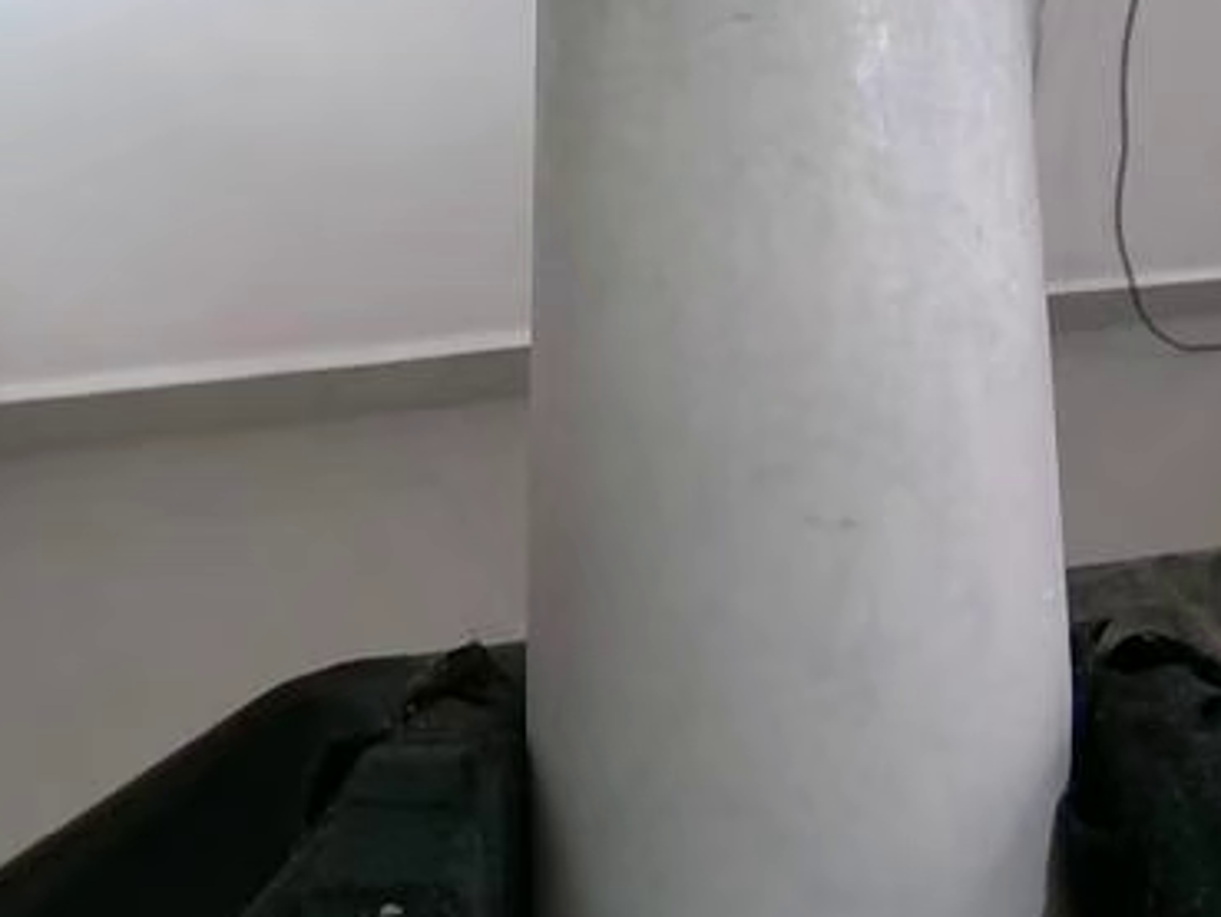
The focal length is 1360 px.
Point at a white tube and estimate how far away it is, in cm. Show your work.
Pixel: (799, 637)
Edge pixels: (534, 569), (1060, 569)
Size in pixels = 1060 − 534 = 526 px
True size ≈ 3.1 cm
Depth = focal length × true size ÷ size in pixels = 1360 × 3.1 ÷ 526 = 8.0 cm
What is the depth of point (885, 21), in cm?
7.8
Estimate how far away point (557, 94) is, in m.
0.084
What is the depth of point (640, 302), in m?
0.078
